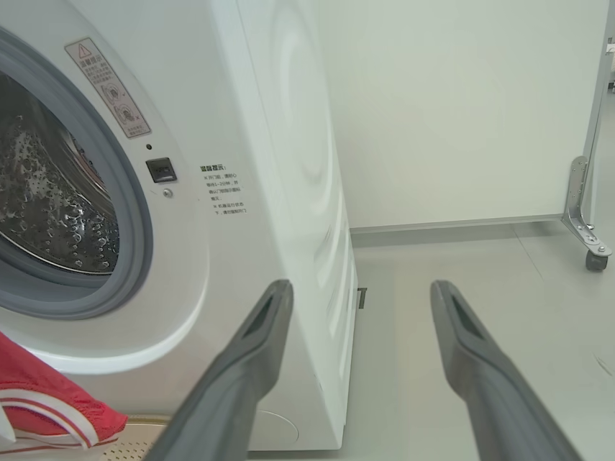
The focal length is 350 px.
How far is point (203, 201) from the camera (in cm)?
30.3
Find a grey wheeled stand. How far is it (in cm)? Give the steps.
Location: (598, 250)
Endpoints: (570, 170), (595, 270)
Size in the image = sqrt((595 - 570)^2 + (270 - 170)^2) = 103 px
Real size ≈ 25.1 cm
Depth = focal length * real size / size in the image = 350 * 25.1 / 103 = 85.3 cm
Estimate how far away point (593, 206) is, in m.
0.91
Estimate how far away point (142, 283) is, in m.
0.38
